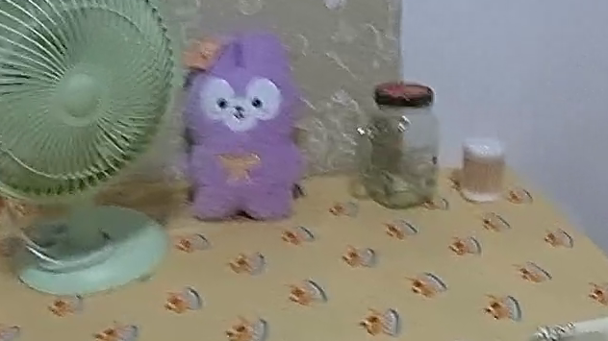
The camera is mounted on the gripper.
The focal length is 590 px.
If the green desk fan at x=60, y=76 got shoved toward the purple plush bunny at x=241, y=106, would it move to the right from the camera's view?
Yes
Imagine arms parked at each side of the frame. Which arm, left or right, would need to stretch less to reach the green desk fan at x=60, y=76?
Left
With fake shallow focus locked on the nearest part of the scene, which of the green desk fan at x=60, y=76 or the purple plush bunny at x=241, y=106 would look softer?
The purple plush bunny
